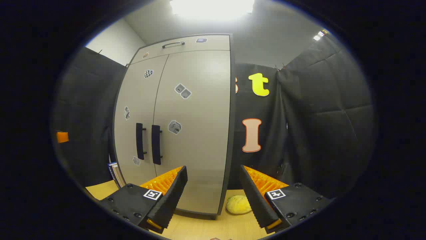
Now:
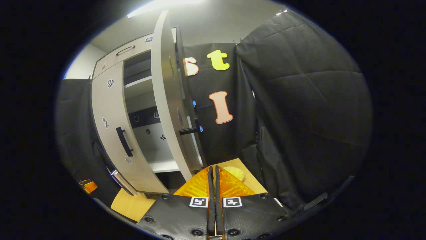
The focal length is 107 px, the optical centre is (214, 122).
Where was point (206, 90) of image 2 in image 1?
[240, 114]
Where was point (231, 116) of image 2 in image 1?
[259, 147]
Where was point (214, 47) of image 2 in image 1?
[256, 69]
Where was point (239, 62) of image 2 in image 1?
[278, 91]
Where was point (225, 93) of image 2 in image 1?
[259, 121]
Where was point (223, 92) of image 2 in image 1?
[258, 119]
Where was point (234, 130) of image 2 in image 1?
[257, 162]
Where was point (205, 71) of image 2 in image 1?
[244, 93]
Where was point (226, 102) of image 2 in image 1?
[258, 131]
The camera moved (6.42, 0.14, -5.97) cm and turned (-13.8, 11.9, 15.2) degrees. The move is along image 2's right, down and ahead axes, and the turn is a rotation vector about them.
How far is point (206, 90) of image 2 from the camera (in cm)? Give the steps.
Same point in image 1: (240, 114)
Lens distortion: too large to triangulate
Estimated depth ≈ 89.0 cm
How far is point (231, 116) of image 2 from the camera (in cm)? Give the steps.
Same point in image 1: (259, 147)
Lens distortion: too large to triangulate
Estimated depth ≈ 98.3 cm
